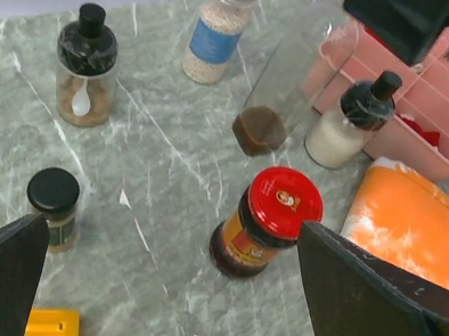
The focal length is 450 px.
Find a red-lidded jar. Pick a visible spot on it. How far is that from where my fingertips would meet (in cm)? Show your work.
Where the fingertips would meet: pixel (172, 228), depth ≈ 14.9 cm
Red-lidded jar: pixel (280, 199), depth ≈ 37.2 cm
Forward = object depth − fingertip depth = 37.2 − 14.9 = 22.3 cm
Right of the fingertips ≈ 8.2 cm
Down from the fingertips ≈ 0.3 cm
Straight-line distance = √(forward² + right² + down²) = √(22.3² + 8.2² + 0.3²) = 23.8 cm
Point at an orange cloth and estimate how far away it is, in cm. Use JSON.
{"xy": [402, 220], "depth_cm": 51.2}
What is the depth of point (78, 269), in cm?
43.7
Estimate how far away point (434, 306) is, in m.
0.078
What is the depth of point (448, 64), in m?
0.644
